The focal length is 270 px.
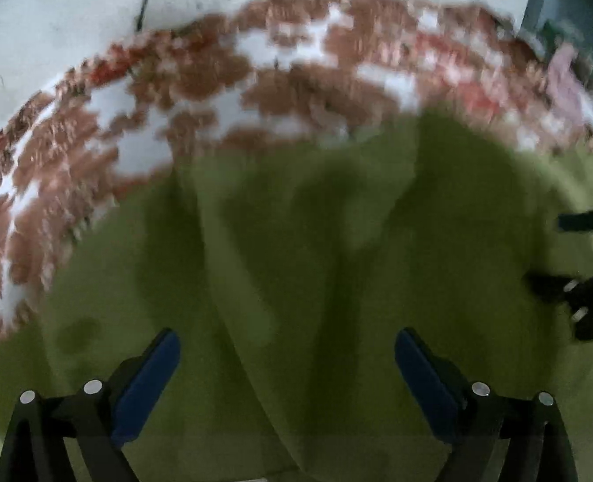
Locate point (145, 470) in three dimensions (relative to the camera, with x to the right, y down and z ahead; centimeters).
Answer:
(-10.6, 16.0, 11.5)

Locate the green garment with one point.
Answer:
(326, 253)

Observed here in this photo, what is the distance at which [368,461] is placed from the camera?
0.398 ft

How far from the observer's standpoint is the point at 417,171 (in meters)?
0.193

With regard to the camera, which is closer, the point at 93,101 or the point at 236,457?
the point at 236,457

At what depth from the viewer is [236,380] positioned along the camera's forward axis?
156 millimetres

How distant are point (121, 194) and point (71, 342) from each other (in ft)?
0.522

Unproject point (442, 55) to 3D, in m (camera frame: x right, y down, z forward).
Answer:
(0.323, -0.415, 0.427)

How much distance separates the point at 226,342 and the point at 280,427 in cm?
6.7

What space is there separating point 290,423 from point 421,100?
1.383 ft

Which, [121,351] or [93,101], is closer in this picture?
[121,351]

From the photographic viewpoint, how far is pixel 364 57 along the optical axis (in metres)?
0.390

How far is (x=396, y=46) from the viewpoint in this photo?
415 millimetres

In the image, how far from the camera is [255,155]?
26.1 centimetres

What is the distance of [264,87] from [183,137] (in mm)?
138

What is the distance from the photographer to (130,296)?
0.569ft

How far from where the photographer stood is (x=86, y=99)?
0.316 meters

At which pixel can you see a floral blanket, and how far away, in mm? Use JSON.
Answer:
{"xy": [203, 89], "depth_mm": 330}

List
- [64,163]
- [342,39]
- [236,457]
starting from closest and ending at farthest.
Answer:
1. [236,457]
2. [64,163]
3. [342,39]
